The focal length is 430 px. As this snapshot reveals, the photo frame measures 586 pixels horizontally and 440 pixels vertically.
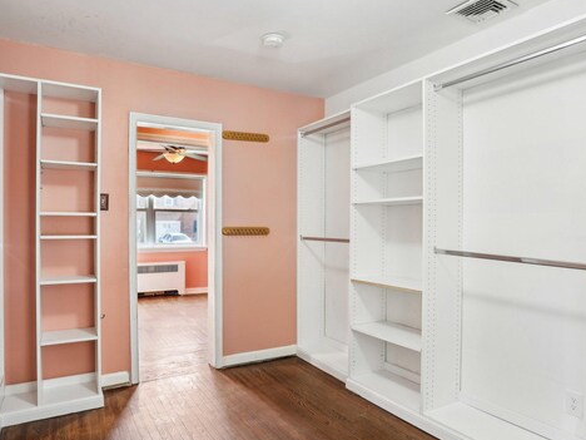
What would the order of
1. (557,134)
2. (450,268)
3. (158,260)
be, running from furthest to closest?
1. (158,260)
2. (450,268)
3. (557,134)

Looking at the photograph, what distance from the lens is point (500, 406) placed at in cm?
254

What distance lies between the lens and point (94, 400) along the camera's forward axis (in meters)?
3.02

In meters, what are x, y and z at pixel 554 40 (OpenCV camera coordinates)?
(1.27, -0.87, 2.03)

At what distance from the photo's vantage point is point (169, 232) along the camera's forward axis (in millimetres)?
8325

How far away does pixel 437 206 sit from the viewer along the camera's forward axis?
106 inches

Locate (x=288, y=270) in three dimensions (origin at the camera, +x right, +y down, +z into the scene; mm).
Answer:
(-37, 498, 4198)

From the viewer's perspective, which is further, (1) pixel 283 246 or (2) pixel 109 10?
(1) pixel 283 246

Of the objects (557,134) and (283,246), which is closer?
(557,134)

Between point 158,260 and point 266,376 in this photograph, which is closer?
point 266,376

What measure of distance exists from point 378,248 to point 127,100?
2339mm

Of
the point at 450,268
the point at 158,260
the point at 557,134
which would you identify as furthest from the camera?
the point at 158,260

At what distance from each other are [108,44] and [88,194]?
3.61ft

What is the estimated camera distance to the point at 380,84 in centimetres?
364

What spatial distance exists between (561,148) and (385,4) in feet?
4.24

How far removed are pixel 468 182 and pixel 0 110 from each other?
3197 millimetres

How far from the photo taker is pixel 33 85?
9.85 ft

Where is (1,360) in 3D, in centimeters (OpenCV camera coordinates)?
(-200, 97, 303)

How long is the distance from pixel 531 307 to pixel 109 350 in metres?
3.05

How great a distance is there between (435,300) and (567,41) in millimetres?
1572

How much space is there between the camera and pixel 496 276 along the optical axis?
259cm

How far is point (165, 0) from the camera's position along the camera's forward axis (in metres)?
2.54

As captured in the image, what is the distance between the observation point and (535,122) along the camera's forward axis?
94.6 inches
